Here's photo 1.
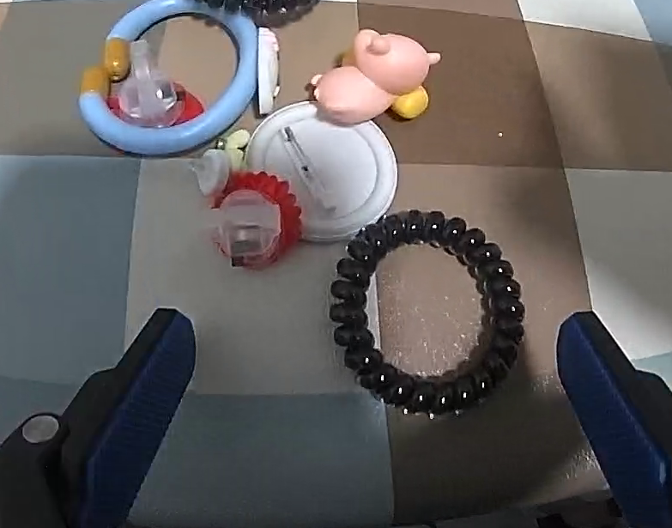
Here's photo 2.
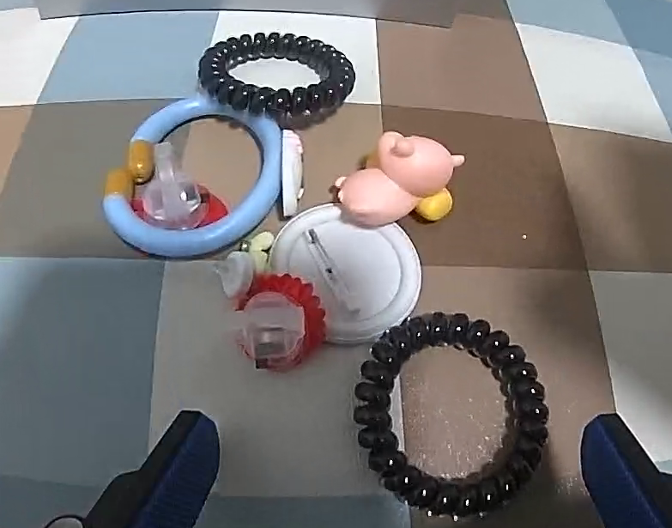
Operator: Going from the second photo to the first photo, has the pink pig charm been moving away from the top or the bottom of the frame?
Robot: the bottom
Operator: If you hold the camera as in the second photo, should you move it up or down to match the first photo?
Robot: down
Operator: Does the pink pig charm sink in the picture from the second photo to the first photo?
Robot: no
